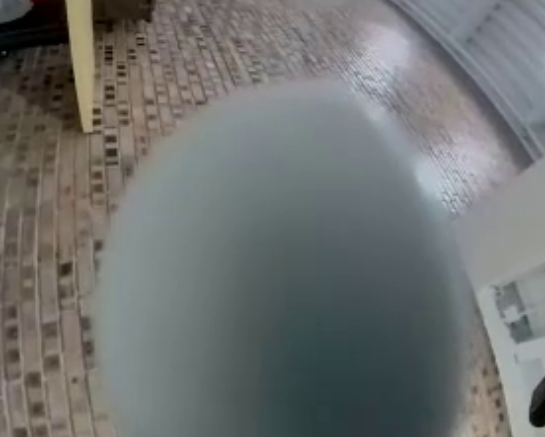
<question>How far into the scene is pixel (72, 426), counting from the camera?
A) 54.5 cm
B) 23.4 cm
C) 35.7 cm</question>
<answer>A) 54.5 cm</answer>
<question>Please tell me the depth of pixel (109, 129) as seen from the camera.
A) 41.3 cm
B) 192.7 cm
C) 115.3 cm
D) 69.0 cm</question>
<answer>C) 115.3 cm</answer>
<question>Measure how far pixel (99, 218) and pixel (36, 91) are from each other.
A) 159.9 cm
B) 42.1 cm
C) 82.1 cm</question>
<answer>C) 82.1 cm</answer>
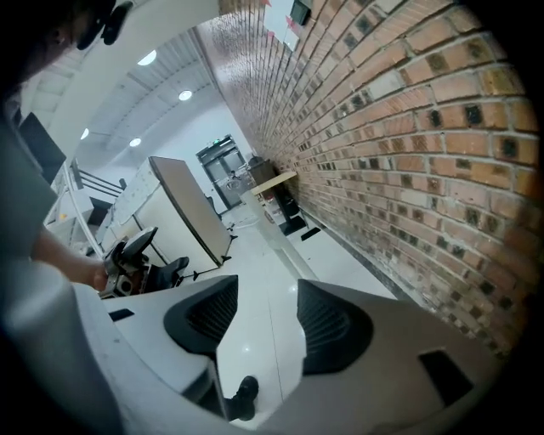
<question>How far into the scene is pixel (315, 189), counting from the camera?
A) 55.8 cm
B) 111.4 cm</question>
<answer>B) 111.4 cm</answer>
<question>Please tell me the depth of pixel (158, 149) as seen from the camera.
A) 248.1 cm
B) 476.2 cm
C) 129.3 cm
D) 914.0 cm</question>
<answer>B) 476.2 cm</answer>
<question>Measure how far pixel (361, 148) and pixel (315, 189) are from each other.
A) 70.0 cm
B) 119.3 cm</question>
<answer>A) 70.0 cm</answer>
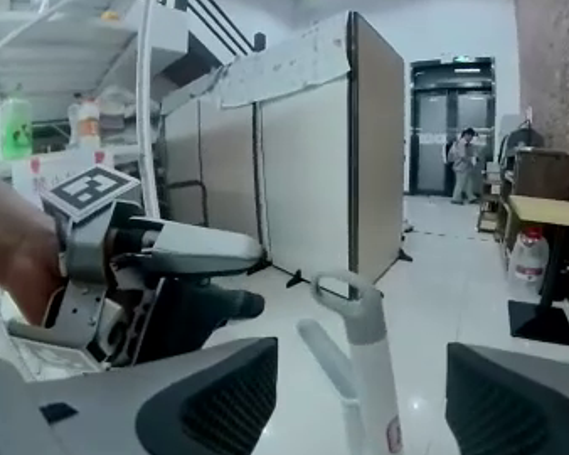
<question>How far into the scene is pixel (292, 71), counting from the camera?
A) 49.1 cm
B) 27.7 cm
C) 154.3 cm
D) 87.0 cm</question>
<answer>C) 154.3 cm</answer>
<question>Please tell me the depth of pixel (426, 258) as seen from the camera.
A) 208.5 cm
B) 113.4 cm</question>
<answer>A) 208.5 cm</answer>
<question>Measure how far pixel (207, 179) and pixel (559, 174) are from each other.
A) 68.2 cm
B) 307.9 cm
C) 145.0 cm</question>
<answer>B) 307.9 cm</answer>
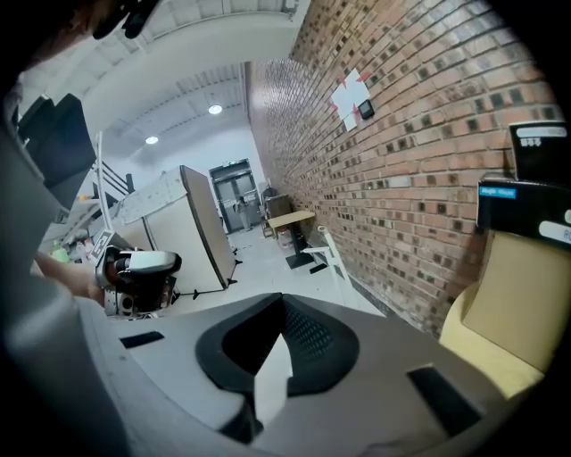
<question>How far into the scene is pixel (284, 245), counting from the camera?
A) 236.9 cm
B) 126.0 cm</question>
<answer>A) 236.9 cm</answer>
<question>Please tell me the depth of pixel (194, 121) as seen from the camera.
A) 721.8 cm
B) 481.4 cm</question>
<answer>B) 481.4 cm</answer>
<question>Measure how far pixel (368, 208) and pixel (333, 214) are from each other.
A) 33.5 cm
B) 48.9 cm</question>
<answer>B) 48.9 cm</answer>
